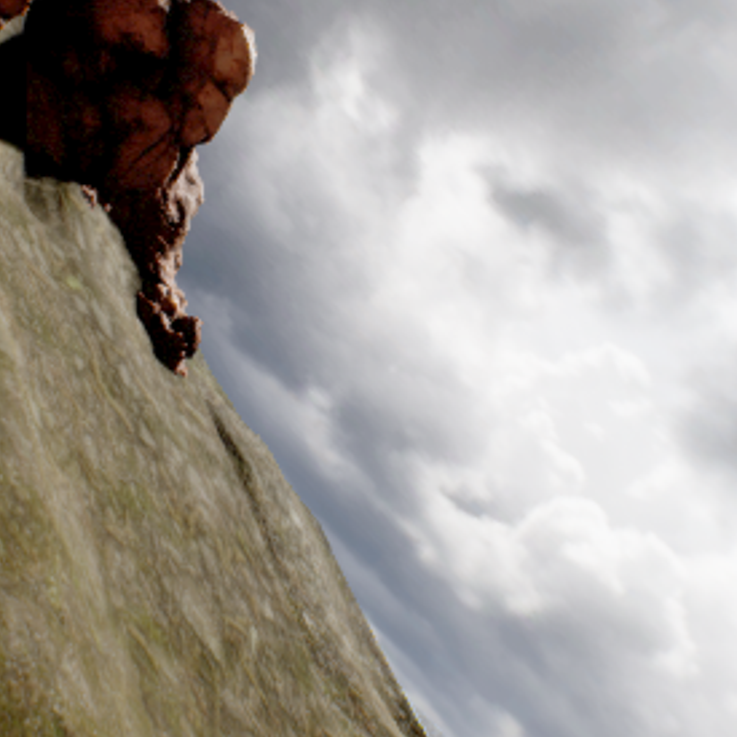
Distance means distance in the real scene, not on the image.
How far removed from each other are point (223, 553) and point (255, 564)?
222 cm

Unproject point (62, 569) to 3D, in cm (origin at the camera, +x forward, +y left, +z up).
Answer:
(1343, 475, -294)

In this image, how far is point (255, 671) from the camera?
887 inches

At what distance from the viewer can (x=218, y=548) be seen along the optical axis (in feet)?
79.2

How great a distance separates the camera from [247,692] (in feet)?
70.5

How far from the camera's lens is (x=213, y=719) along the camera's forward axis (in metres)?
19.0

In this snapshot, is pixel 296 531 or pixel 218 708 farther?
pixel 296 531

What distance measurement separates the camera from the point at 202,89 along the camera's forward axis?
28205 mm

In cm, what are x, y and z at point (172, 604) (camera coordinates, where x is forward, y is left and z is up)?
(1977, 447, -501)

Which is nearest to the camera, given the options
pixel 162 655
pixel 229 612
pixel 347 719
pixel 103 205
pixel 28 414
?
pixel 28 414

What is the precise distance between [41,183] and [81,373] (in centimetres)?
652

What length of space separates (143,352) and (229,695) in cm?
1039

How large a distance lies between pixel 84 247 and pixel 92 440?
25.5 ft

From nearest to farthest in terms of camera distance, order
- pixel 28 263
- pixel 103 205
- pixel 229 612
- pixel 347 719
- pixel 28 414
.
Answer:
1. pixel 28 414
2. pixel 28 263
3. pixel 229 612
4. pixel 103 205
5. pixel 347 719

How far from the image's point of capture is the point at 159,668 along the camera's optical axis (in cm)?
1776

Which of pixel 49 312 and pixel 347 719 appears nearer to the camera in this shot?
pixel 49 312

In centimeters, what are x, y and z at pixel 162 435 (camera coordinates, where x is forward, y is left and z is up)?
(2389, 585, -167)

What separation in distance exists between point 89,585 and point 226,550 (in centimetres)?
947

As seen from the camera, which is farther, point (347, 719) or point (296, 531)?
point (296, 531)

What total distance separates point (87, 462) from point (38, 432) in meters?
2.84

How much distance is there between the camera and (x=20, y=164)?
2189 cm

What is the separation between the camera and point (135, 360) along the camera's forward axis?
24450 millimetres

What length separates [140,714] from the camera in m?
15.6
